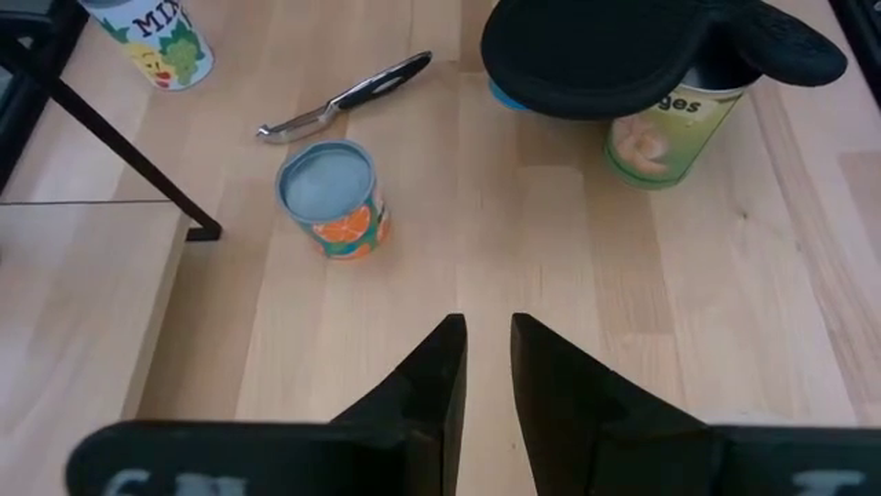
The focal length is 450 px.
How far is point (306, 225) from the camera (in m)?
0.275
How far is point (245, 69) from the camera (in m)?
0.409
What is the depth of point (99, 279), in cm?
27.7
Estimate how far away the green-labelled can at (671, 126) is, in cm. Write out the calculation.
Actual size ≈ 10.5 cm
Opposite edges: (621, 178), (739, 59)
Apparent size = √((739 - 621)² + (178 - 59)²) = 168 px
Distance from the camera = focal length · actual size / apparent size = 450 · 10.5 / 168 = 28.1 cm
